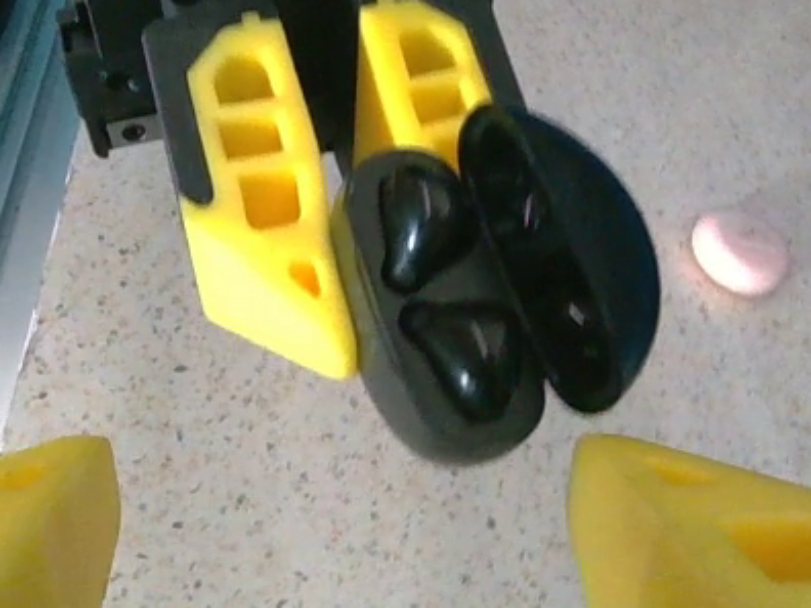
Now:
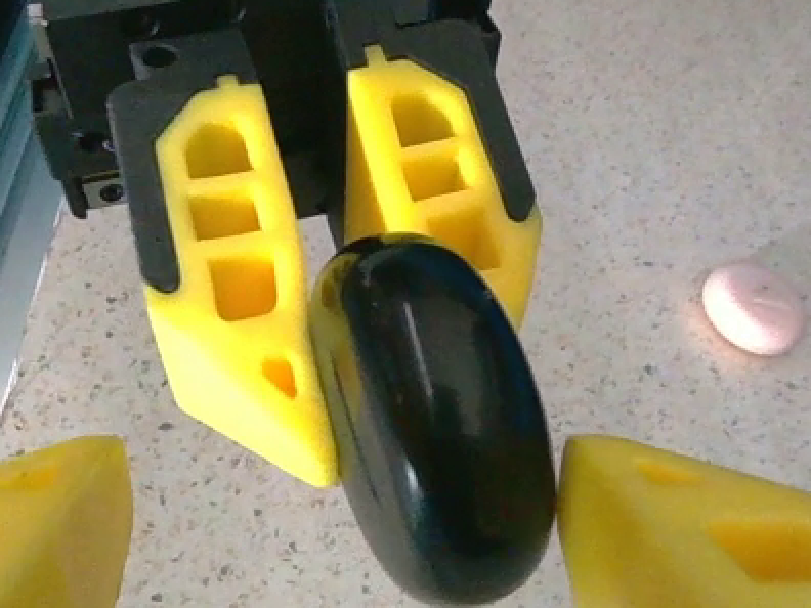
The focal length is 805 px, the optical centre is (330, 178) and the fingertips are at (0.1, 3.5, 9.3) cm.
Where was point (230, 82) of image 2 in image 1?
[253, 18]
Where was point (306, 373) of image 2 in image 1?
[328, 275]
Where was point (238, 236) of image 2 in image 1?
[264, 155]
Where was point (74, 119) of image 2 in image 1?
[103, 59]
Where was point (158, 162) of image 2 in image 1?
[190, 90]
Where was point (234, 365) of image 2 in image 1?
[264, 267]
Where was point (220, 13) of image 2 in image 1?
out of view
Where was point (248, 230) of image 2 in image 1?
[273, 150]
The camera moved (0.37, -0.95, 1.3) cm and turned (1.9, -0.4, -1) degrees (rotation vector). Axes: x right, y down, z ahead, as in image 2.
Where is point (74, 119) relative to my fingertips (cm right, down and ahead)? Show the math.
Same point in image 1: (103, 59)
Lens distortion: small
With the camera's turn undone = (103, 59) rotated by (-1.9, 0.4, 1) degrees = (112, 82)
Parallax in x = 112 - 74 = 38 px
Pixels from centre = 112 - 330 = -218 px
Depth = (focal length × move right - pixels from centre × move ahead) / parallax = (805 × 0.37 - (-218) × 1.3) / 38 = (297.85 - (-283.4)) / 38 = 581.25 / 38 = 15.3 cm
Right of the camera = (x - centre x) × depth / focal length = (74 - 330) × 15.3 / 805 = -4.9 cm
Down from the camera = (y - centre y) × depth / focal length = (119 - 178) × 15.3 / 805 = -1.1 cm
From the fingertips = (right, down, depth) - fingertips = (-4.9, -1.1, 15.3) - (0.1, 3.5, 9.3) = (-5.0, -4.6, 6.0) cm
Between the fingers? no
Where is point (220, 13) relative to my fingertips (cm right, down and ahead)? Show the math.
Same point in image 1: out of view, so can't triangulate
Estimated depth ≈ 15.0 cm
Right of the camera = (x - centre x) × depth / focal length = (220 - 330) × 15.0 / 805 = -2.0 cm
Down from the camera = (y - centre y) × depth / focal length = (13 - 178) × 15.0 / 805 = -3.1 cm
From the fingertips = (right, down, depth) - fingertips = (-2.0, -3.1, 15.0) - (0.1, 3.5, 9.3) = (-2.1, -6.6, 5.7) cm
Between the fingers? no
